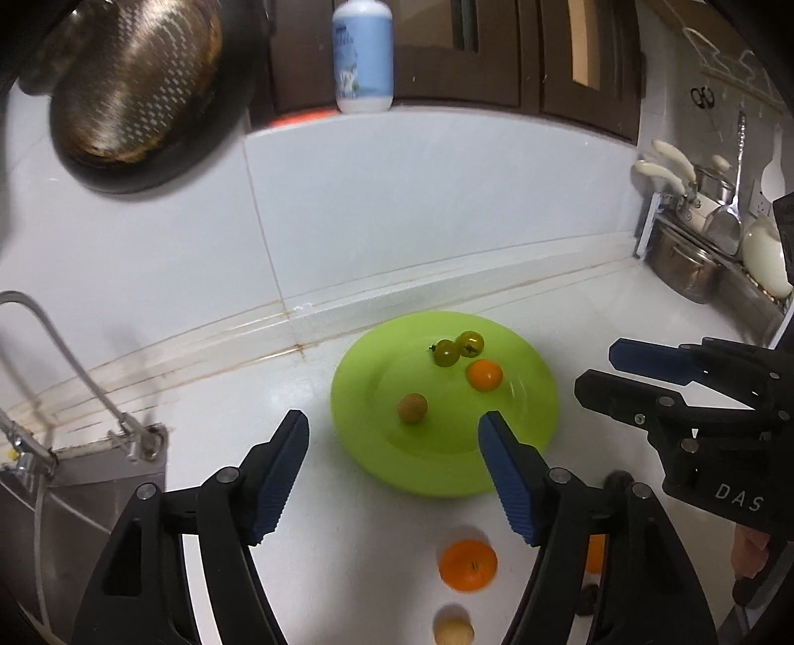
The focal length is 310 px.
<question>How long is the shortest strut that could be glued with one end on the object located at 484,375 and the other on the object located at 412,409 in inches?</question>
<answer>2.1</answer>
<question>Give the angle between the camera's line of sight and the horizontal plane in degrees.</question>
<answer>40</answer>
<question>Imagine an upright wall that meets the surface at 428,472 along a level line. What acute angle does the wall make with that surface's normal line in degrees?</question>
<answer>16</answer>
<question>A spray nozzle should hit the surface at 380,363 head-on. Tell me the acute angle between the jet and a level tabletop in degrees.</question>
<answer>67</answer>
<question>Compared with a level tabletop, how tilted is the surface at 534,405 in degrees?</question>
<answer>17</answer>
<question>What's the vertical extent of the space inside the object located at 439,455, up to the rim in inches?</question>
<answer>0.6</answer>
